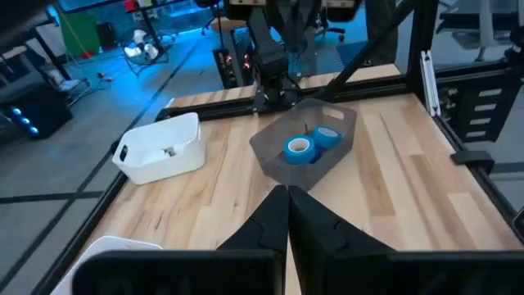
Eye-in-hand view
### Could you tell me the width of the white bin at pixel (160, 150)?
0.198 meters

